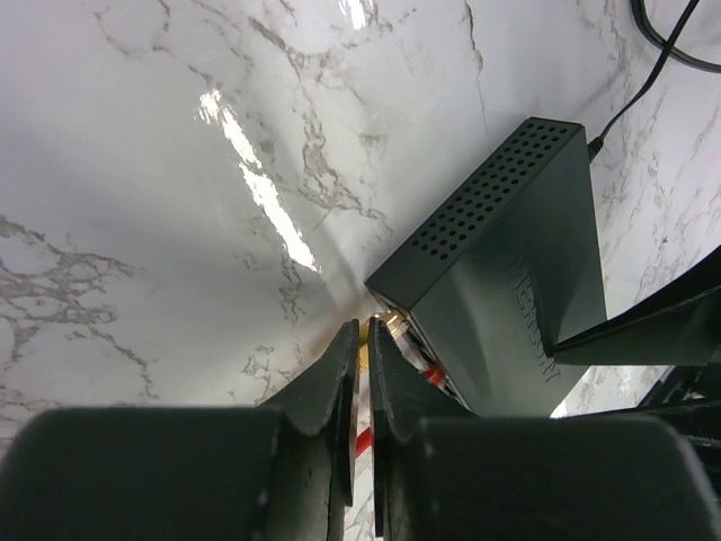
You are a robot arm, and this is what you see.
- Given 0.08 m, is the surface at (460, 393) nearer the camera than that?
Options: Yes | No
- No
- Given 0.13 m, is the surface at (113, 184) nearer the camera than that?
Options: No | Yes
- Yes
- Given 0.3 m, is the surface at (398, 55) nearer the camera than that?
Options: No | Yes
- Yes
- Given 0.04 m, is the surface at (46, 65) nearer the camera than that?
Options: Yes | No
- No
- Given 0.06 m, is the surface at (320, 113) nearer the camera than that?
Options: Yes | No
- No
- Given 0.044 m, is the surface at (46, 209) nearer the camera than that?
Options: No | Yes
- No
